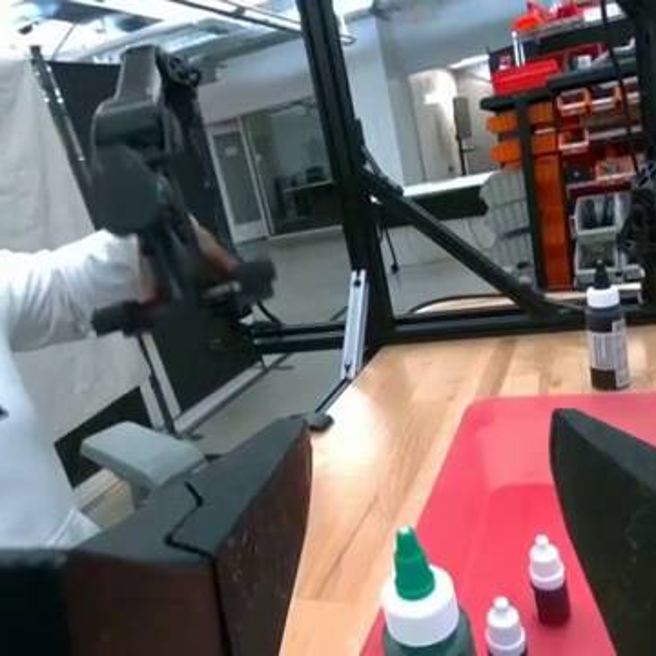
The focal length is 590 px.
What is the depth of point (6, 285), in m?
0.518
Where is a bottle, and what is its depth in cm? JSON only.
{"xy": [429, 622], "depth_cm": 22.6}
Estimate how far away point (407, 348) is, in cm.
75.4
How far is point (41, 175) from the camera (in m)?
1.607
